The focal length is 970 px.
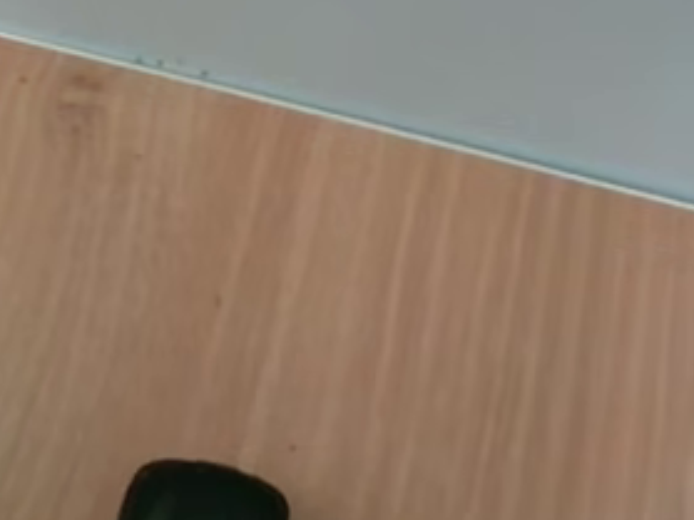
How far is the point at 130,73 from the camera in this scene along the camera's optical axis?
0.200 metres

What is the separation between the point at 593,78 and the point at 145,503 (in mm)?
105

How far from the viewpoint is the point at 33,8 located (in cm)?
19.2

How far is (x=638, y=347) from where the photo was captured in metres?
0.186

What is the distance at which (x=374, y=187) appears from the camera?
7.65 inches

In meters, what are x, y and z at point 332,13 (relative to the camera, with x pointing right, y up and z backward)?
(-0.003, 0.043, -0.175)

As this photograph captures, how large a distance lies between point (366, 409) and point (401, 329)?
0.056 feet

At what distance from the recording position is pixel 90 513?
0.532 ft

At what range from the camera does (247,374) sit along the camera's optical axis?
0.176m

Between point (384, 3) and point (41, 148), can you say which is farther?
point (41, 148)

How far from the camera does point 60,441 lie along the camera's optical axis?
167 mm

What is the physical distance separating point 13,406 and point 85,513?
24mm

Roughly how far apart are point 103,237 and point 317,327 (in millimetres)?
45

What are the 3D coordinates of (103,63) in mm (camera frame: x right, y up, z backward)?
(-51, 41, -201)

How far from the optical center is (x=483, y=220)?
194 mm

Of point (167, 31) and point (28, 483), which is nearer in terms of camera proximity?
point (28, 483)

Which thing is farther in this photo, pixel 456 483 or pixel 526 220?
pixel 526 220

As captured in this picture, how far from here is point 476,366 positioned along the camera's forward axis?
0.593 ft

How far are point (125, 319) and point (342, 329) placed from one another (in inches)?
1.60

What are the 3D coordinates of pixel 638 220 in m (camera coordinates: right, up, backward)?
(0.056, 0.007, -0.197)

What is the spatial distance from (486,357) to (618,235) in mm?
37
